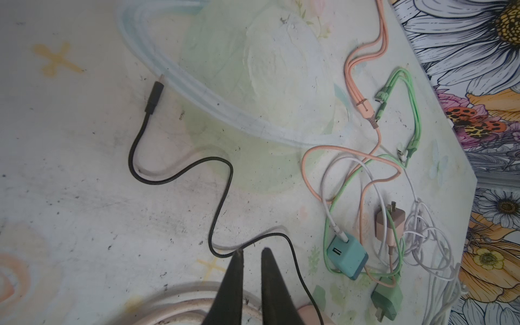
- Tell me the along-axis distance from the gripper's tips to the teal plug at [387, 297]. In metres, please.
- 0.107 metres
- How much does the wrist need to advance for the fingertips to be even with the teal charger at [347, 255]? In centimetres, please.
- 9.2 centimetres
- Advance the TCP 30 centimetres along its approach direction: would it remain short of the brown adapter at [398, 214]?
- No
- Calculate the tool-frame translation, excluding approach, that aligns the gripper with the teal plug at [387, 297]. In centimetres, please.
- Right by 22.2 centimetres, then down by 23.9 centimetres
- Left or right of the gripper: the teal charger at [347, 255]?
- Right
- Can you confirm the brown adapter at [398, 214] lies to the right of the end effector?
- Yes
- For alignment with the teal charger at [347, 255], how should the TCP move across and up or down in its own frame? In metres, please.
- Right by 0.121 metres, then down by 0.121 metres
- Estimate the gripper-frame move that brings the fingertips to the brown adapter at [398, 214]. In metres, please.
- Right by 0.234 metres, then down by 0.121 metres, then forward by 0.157 metres
